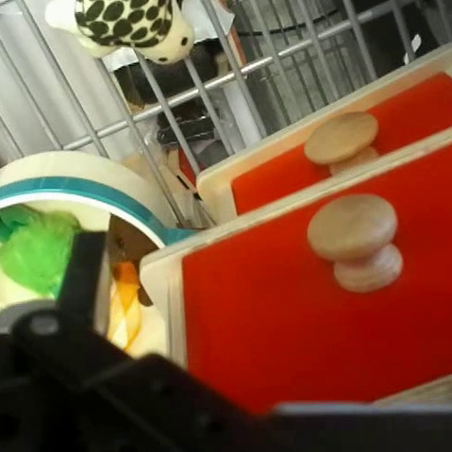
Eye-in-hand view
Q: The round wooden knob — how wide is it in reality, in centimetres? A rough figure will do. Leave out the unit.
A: 2
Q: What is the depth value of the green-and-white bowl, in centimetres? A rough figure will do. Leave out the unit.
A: 33
